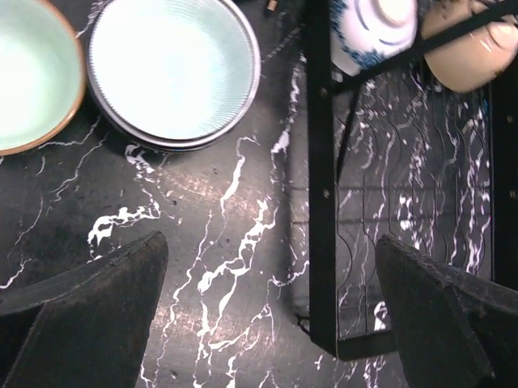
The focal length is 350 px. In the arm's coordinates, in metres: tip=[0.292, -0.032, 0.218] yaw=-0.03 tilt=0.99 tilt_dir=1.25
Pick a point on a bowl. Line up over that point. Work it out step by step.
Bowl: pixel (174, 58)
Where the gripper would land: (189, 225)
Error right in the picture: about -0.029 m
Error up in the picture: about 0.119 m
Picture right, in the arm's axes = (cos(yaw), sin(yaw)) = (cos(-0.03), sin(-0.03)) = (1.000, -0.030)
Picture up, in the arm's axes = (-sin(yaw), cos(yaw)) = (0.030, 1.000)
Move = error right * picture right + error up * picture up = -0.029 * (1.000, -0.030) + 0.119 * (0.030, 1.000) = (-0.025, 0.120) m
Target = tip + move = (0.292, -0.032) + (-0.025, 0.120) = (0.267, 0.088) m
Distance to move = sqrt((-0.025)^2 + 0.120^2) = 0.123 m
Already lined up (within 0.02 m)? 0.123 >= 0.02, so no
